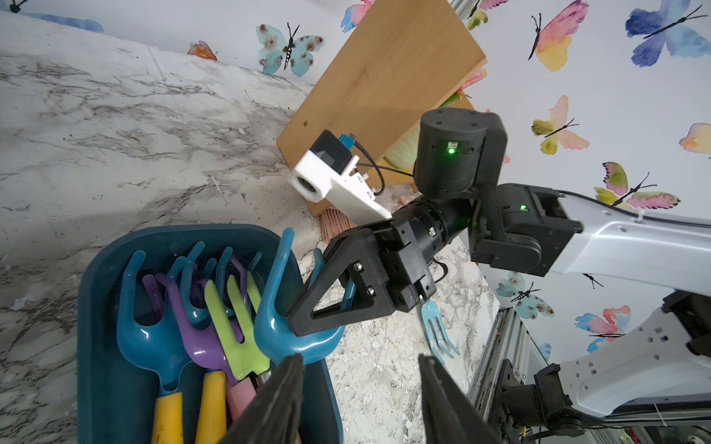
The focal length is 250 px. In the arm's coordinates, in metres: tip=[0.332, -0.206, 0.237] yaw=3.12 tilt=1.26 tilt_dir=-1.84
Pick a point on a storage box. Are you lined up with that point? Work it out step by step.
Storage box: at (96, 346)
Going straight down, the gripper lands at: (227, 414)
Gap right in the image ≈ -0.101 m
Gap up in the image ≈ 0.030 m
Image right, in the arm's axes = (cos(yaw), sin(yaw)) = (cos(3.12), sin(3.12)) = (-1.000, 0.022)
Image up, in the arm's axes = (-sin(yaw), cos(yaw)) = (-0.022, -1.000)
Move = gap right × image right + gap up × image up = -0.101 × (-1.000, 0.022) + 0.030 × (-0.022, -1.000) = (0.100, -0.032) m
Target = tip + move = (0.332, -0.206) + (0.100, -0.032) = (0.432, -0.238) m
Distance to move = √(0.100² + (-0.032)²) = 0.105 m
Lined up (within 0.02 m)? 0.105 ≥ 0.02, so no
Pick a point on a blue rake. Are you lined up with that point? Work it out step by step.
Blue rake: at (281, 330)
Going straight down, the gripper lands at: (227, 414)
Gap right in the image ≈ -0.003 m
Gap up in the image ≈ 0.036 m
Image right, in the arm's axes = (cos(yaw), sin(yaw)) = (cos(3.12), sin(3.12)) = (-1.000, 0.022)
Image up, in the arm's axes = (-sin(yaw), cos(yaw)) = (-0.022, -1.000)
Move = gap right × image right + gap up × image up = -0.003 × (-1.000, 0.022) + 0.036 × (-0.022, -1.000) = (0.002, -0.036) m
Target = tip + move = (0.332, -0.206) + (0.002, -0.036) = (0.334, -0.242) m
Distance to move = √(0.002² + (-0.036)²) = 0.036 m
Lined up (within 0.02 m)? 0.036 ≥ 0.02, so no
